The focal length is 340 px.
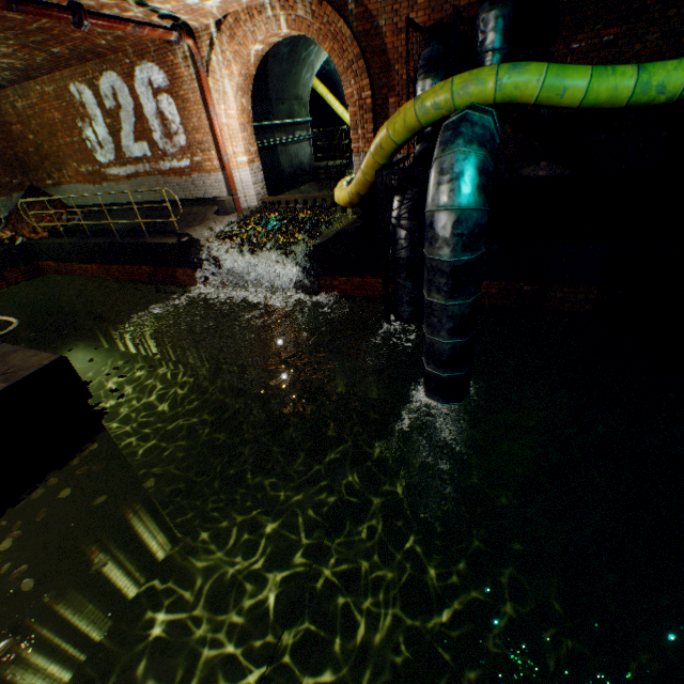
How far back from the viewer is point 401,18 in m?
6.66

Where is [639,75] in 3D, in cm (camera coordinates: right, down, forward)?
(323, -289, 371)

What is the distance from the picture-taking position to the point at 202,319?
10398mm

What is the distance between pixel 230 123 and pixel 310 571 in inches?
428

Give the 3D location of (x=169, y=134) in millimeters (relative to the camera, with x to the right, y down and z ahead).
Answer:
(-5047, -6078, 10000)

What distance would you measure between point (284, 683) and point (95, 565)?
4.11m

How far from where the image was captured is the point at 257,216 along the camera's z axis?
10273 millimetres

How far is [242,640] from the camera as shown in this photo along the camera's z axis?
580 cm

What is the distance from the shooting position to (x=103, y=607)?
5379 millimetres

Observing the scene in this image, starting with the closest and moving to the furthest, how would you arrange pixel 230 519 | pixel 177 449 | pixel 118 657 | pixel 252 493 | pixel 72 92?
pixel 118 657
pixel 230 519
pixel 252 493
pixel 177 449
pixel 72 92

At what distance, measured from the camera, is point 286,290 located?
8758mm

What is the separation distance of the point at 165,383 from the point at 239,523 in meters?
6.60

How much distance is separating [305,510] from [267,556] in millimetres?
1162

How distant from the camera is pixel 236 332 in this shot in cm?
1012

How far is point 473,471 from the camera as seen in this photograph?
771cm

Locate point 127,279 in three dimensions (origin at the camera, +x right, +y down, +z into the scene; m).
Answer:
(-6.77, -1.98, 10.80)

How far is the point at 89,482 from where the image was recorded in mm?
4957

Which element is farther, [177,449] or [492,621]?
[177,449]

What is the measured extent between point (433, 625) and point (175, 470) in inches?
269

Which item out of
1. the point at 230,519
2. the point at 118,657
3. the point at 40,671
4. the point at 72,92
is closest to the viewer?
the point at 40,671

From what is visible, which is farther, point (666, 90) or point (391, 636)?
point (391, 636)

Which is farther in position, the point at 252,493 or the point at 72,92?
the point at 72,92

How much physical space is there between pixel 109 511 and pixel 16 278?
436 inches
